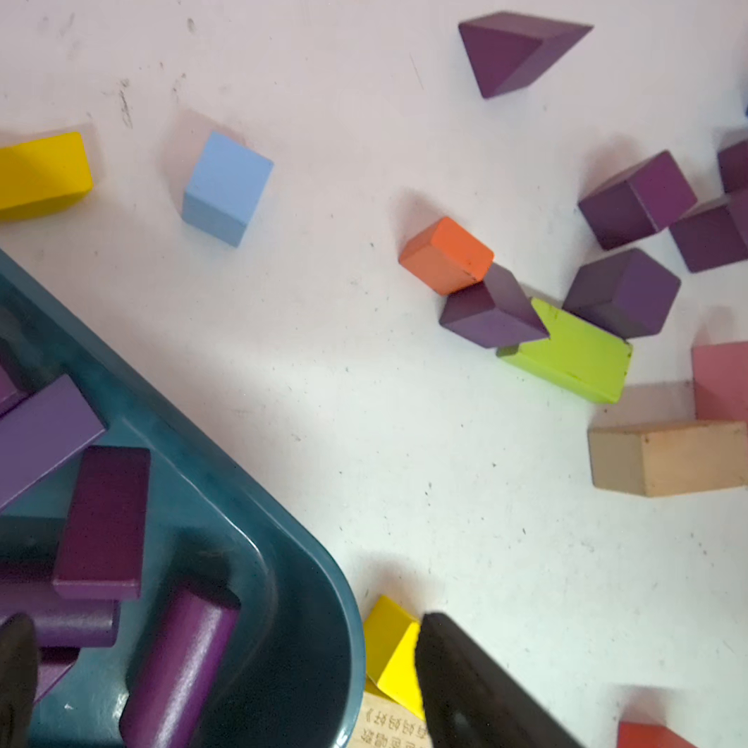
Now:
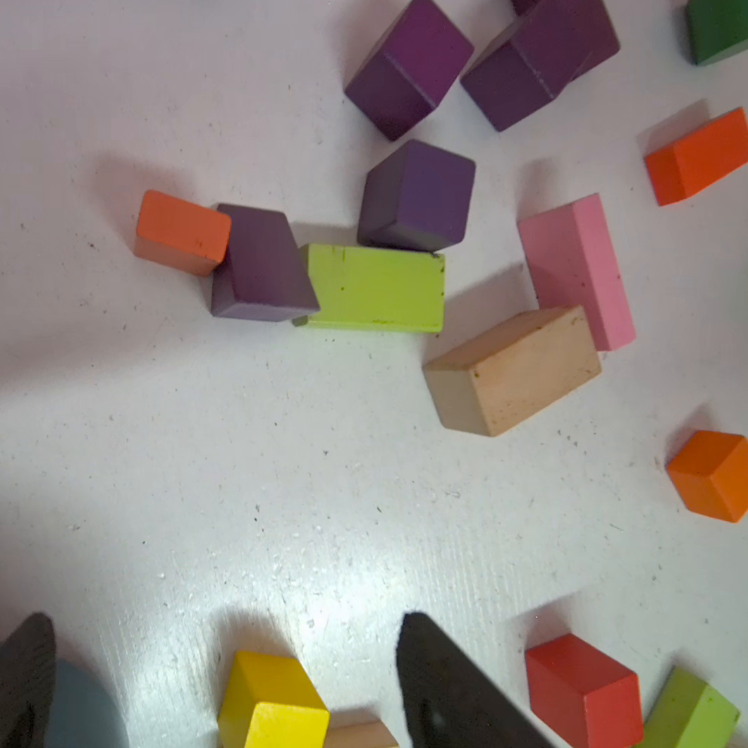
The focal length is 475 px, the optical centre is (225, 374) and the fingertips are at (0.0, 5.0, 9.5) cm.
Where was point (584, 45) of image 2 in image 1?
out of view
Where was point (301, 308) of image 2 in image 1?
[534, 328]
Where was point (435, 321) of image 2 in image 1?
[614, 392]
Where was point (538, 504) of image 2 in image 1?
[661, 590]
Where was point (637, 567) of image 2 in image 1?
[743, 696]
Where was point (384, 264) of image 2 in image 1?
[585, 333]
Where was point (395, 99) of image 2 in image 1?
[623, 218]
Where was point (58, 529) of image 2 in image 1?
[286, 434]
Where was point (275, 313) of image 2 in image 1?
[504, 329]
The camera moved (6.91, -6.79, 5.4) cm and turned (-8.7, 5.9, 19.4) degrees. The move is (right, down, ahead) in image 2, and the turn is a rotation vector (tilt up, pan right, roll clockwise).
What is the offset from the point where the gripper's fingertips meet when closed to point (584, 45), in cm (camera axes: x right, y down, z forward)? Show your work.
Match in image 1: out of view, so can't triangulate
Estimated depth ≈ 19.1 cm
Right of the camera ≈ 14.5 cm
Down from the camera ≈ -12.4 cm
From the fingertips = (right, down, depth) - fingertips = (14.5, -12.4, 19.1) - (0.0, 5.0, 9.5) = (14.5, -17.4, 9.6) cm
Between the fingers? no
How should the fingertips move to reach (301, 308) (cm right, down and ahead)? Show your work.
Match in image 1: (534, 328)
Lens distortion: small
With the camera's turn undone = (534, 328) rotated by (8.7, -5.9, -19.4) degrees = (437, 168)
Shift in y = 168 - 308 = -140 px
Pixels from centre = 168 - 374 = -206 px
Depth = (focal length · move down - pixels from centre · move ahead) / shift = (475 · (-6.79) - (-206) · 5.4) / (-140) = (-3225.25 - (-1112.4)) / (-140) = -2112.85 / (-140) = 15.1 cm
Right of the camera = (x - centre x) · depth / focal length = (301 - 225) · 15.1 / 475 = 2.4 cm
Down from the camera = (y - centre y) · depth / focal length = (308 - 374) · 15.1 / 475 = -2.1 cm
From the fingertips = (right, down, depth) - fingertips = (2.4, -2.1, 15.1) - (0.0, 5.0, 9.5) = (2.4, -7.1, 5.6) cm
Between the fingers? no
